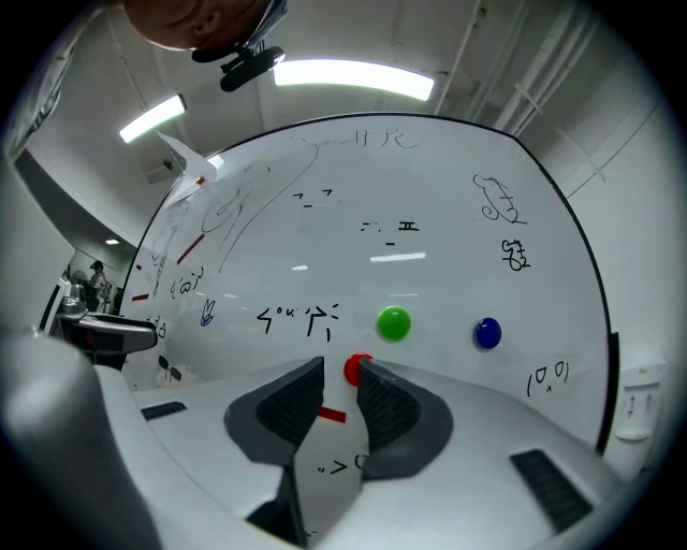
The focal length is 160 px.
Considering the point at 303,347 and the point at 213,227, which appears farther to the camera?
the point at 213,227

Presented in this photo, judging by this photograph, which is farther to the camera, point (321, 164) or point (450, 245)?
point (321, 164)

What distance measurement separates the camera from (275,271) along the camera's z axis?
182mm

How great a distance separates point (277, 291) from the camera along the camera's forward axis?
17.2 centimetres

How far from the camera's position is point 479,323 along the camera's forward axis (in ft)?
0.406

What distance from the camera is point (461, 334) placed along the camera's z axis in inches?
5.03

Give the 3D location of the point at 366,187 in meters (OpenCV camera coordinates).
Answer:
(0.033, -0.123, 0.209)

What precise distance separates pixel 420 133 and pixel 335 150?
0.185 metres

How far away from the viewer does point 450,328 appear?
132mm

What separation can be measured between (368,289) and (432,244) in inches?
3.44

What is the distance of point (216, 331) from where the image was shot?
16.7cm

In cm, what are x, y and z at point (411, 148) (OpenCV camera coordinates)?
(12.2, -22.7, 23.4)

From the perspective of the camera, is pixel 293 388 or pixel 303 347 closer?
pixel 293 388

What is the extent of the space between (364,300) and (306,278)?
66 mm

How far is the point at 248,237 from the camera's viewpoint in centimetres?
21.0

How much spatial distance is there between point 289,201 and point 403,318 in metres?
0.217

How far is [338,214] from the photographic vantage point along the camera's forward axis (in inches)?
7.79
